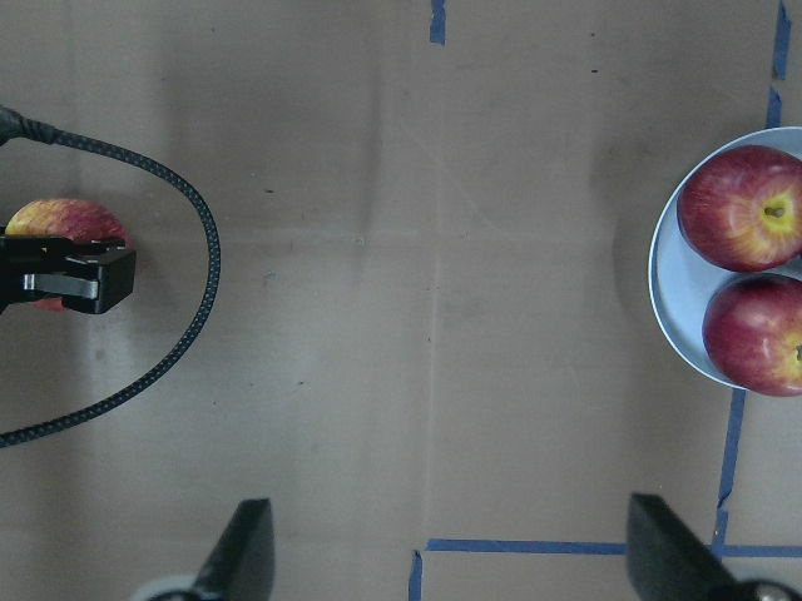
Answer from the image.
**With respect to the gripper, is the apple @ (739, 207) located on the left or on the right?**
right

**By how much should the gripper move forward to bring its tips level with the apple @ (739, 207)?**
19.4 centimetres

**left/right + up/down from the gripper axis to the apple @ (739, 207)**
right 18.5 centimetres; up 9.4 centimetres

